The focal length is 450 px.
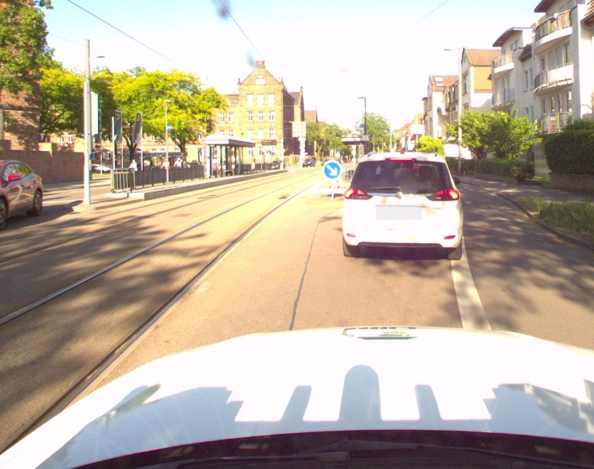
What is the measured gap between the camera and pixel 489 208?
509 inches

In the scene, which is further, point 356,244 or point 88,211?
point 88,211

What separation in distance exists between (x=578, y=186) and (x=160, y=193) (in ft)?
54.9

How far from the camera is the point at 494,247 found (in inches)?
296

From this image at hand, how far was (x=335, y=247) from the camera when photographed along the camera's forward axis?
795 centimetres

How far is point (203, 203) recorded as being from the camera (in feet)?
56.0

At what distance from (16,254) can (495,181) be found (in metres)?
21.9

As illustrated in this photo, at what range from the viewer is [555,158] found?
16.5 metres

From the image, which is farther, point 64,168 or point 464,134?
point 64,168

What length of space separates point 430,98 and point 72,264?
6538 centimetres

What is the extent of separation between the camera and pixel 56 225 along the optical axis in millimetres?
12624

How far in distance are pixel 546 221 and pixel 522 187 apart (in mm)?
10736

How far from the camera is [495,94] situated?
119ft

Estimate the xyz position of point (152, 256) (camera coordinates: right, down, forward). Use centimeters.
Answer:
(-225, 28, 804)

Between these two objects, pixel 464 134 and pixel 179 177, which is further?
pixel 464 134

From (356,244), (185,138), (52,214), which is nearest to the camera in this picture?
(356,244)

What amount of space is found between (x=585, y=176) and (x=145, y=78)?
5037 centimetres

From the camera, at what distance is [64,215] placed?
14.5m

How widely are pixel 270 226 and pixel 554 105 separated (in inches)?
897

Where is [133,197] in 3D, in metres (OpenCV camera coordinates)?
(-6.13, -1.54, 18.90)

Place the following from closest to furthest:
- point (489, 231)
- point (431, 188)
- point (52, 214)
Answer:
1. point (431, 188)
2. point (489, 231)
3. point (52, 214)

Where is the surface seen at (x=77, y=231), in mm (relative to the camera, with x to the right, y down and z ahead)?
(-4878, -191, 11484)

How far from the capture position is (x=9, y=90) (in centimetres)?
3646
